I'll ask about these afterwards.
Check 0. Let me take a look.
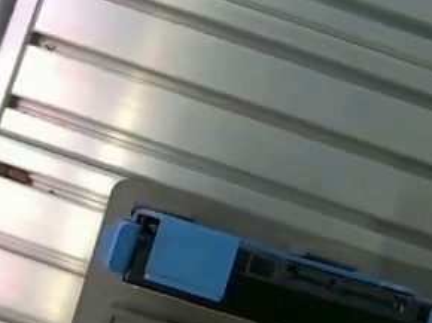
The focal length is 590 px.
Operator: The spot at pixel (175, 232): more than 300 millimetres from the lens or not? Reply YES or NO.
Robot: NO
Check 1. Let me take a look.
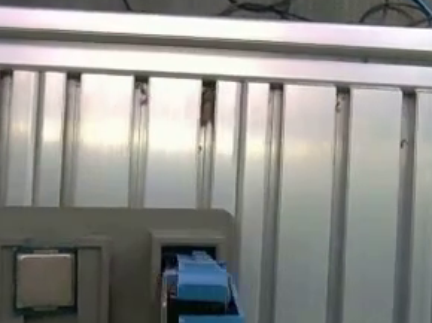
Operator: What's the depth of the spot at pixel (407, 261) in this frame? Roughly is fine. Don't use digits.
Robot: Three hundred fifty-nine millimetres
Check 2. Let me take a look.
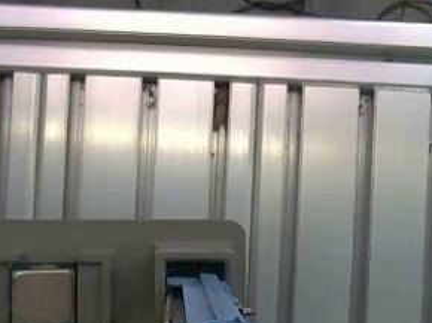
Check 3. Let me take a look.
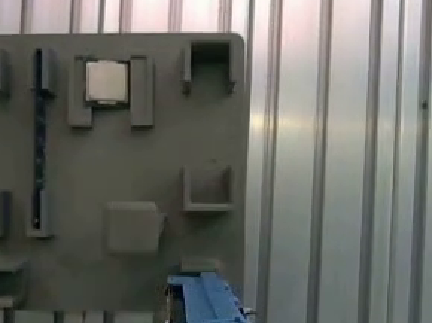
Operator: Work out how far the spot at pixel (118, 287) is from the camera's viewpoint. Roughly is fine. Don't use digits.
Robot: Four hundred fifty-one millimetres
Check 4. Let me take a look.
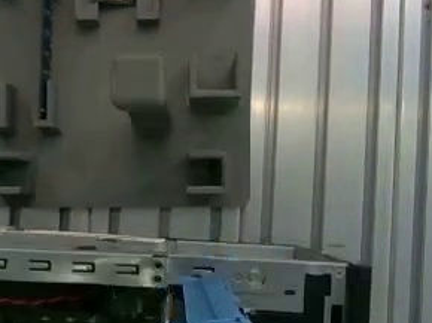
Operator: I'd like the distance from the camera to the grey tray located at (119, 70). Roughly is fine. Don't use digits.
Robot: Three hundred twenty-five millimetres
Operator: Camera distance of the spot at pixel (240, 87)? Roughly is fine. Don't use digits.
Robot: Four hundred twenty-nine millimetres
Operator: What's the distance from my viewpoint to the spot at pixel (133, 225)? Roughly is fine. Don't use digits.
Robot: Four hundred sixty-two millimetres
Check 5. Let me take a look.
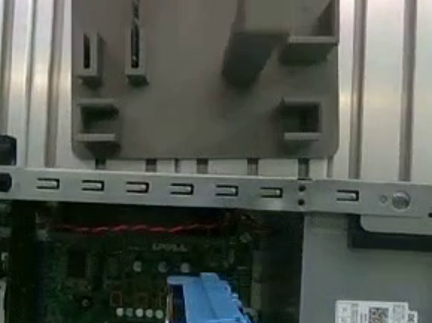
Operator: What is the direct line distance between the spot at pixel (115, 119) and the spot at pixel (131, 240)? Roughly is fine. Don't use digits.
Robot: Ninety-two millimetres
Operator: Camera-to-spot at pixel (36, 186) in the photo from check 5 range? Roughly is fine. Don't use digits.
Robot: Two hundred eighty-six millimetres
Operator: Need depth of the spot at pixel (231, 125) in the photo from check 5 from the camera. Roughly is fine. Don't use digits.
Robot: Four hundred sixty-three millimetres
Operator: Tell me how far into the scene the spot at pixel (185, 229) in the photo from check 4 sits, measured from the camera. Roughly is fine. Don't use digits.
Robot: Four hundred sixty-four millimetres
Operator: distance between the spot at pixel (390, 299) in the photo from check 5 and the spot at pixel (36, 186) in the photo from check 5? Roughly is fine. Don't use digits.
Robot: One hundred eighty-nine millimetres
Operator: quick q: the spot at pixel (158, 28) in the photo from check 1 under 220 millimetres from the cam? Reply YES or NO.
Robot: NO
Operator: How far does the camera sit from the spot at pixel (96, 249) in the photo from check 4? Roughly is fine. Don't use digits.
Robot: Three hundred twelve millimetres
